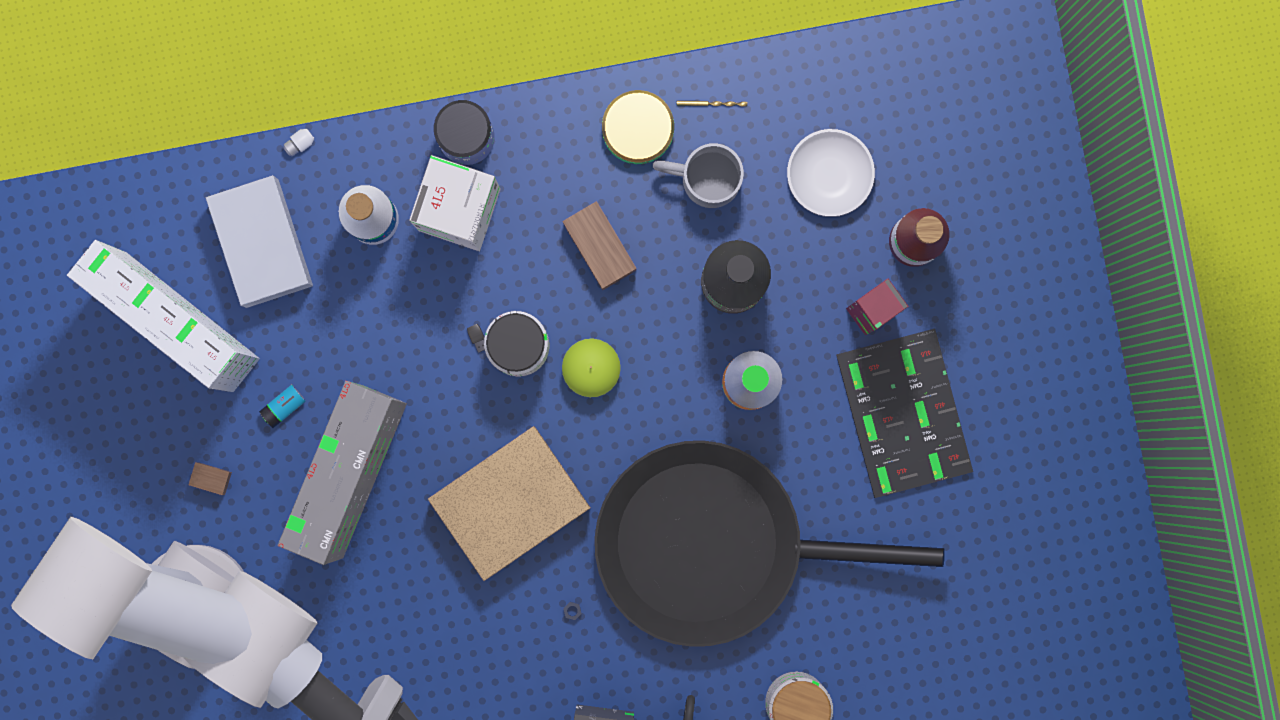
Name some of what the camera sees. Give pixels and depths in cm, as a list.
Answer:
- box (342,474): 414.7 cm
- block (599,245): 438.6 cm

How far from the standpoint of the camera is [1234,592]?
3924 millimetres

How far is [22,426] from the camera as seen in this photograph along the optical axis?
4432 millimetres

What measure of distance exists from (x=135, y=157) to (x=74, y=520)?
71.7cm

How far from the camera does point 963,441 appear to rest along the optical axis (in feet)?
14.503

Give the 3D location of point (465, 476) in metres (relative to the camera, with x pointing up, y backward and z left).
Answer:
(-0.135, -4.369, 0.202)

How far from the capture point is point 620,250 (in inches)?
172.68

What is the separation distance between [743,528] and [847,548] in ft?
0.430

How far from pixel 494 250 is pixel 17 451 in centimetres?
60.8

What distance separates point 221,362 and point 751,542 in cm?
67.9

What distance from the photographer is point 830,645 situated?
14.525ft

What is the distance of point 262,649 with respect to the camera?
3.977 meters

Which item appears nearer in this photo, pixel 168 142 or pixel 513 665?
pixel 513 665

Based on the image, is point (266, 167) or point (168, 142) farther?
point (168, 142)

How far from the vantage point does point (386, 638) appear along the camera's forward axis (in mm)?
4426

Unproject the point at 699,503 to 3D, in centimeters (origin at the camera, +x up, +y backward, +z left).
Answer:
(-16.9, -442.7, -7.0)

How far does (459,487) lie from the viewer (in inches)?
172.01
